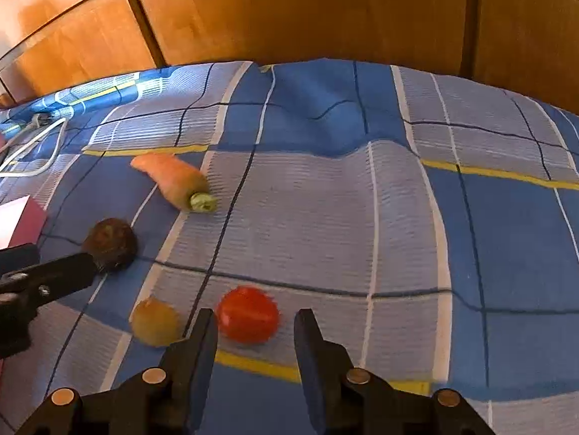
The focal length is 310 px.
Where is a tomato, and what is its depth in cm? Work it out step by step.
Position in the image: (246, 311)
Edges: (247, 286), (247, 344)
Apparent size = 344 - 286 = 58 px
Actual size ≈ 2.8 cm
Distance = focal length × actual size / apparent size = 310 × 2.8 / 58 = 15.0 cm
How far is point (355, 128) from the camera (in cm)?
20.8
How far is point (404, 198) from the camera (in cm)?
16.7
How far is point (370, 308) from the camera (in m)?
0.146
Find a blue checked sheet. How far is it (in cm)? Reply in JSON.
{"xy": [468, 234], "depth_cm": 15.7}
